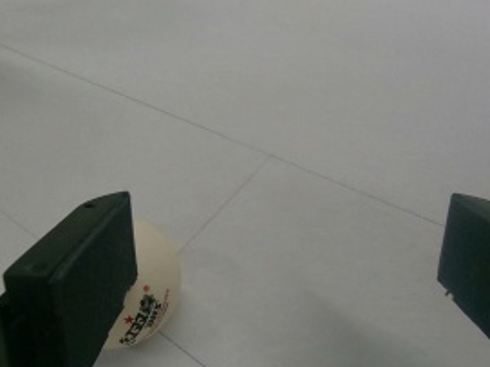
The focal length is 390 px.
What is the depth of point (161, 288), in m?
0.118
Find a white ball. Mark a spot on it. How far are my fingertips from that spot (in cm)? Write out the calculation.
Where the fingertips would meet: at (281, 217), depth: about 11.2 cm
White ball: at (150, 299), depth: about 10.8 cm
Ahead = object depth - fingertip depth = 10.8 - 11.2 = -0.4 cm
Right of the fingertips: about -3.6 cm
Down from the fingertips: about 2.2 cm
Straight-line distance = sqrt(ahead^2 + right^2 + down^2) = sqrt((-0.4)^2 + (-3.6)^2 + 2.2^2) = 4.2 cm
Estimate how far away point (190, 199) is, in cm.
17.3
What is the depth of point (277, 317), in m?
0.134
